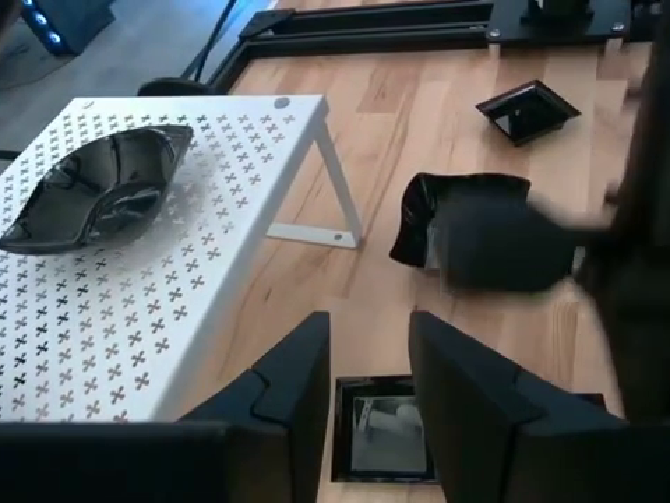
The 3D distance between the small square plate seen at (385, 426) and pixel (335, 287) comes to 0.113 m.
Along the camera's viewing axis, pixel (553, 203) is 0.347 m out.
From where the picture was taken, the small square plate seen at (385, 426) is about 0.277 m away.
Pixel (473, 83) appears at a camera distance of 0.454 m.
The z-distance from the camera to pixel (335, 287) is 0.351 m.
